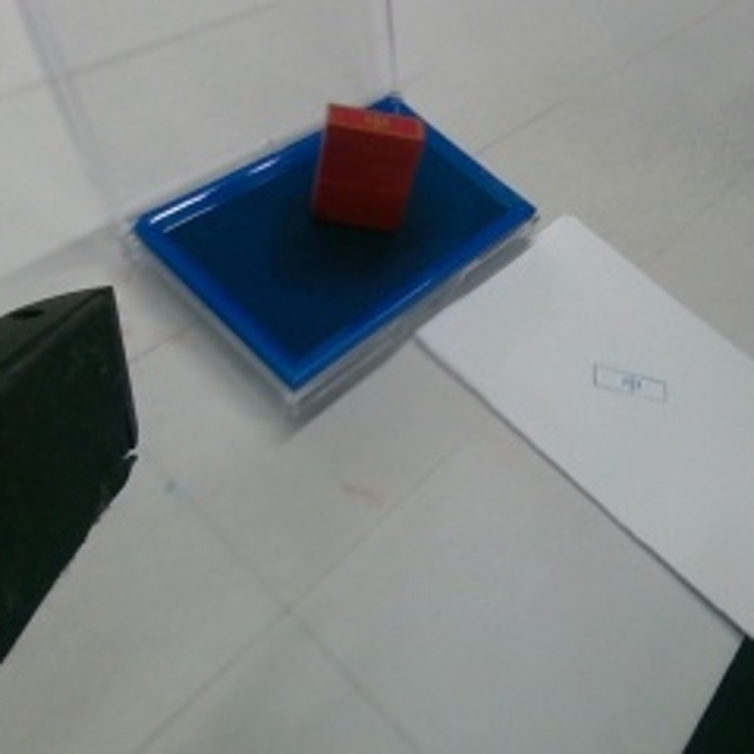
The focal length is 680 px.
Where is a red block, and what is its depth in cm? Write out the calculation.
Position in the image: (369, 161)
Endpoints: (356, 226), (379, 112)
Apparent size = √((379 − 356)² + (226 − 112)²) = 116 px
Physical size ≈ 4.2 cm
Distance from the camera = focal length × physical size ÷ apparent size = 680 × 4.2 ÷ 116 = 24.6 cm
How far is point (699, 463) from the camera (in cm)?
24.9
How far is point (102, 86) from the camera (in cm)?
21.9
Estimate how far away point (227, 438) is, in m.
0.212
